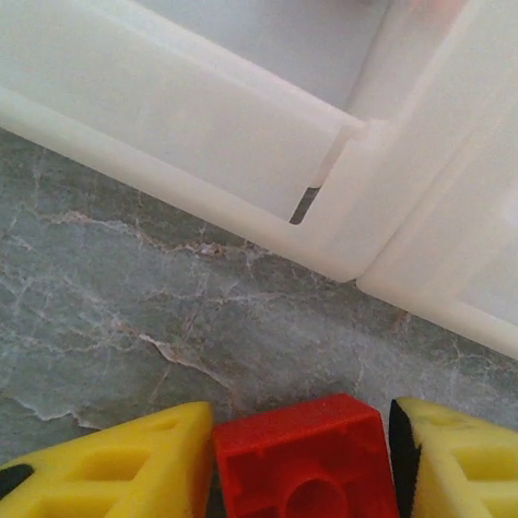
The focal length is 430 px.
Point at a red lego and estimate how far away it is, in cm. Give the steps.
Pixel: (307, 463)
Edges: (222, 485), (387, 455)
Apparent size = √((387 − 222)² + (485 − 455)²) = 168 px
Real size ≈ 3.1 cm
Depth = focal length × real size ÷ apparent size = 430 × 3.1 ÷ 168 = 7.9 cm
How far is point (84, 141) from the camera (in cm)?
7.0
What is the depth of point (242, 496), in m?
0.076
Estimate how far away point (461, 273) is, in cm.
7.5
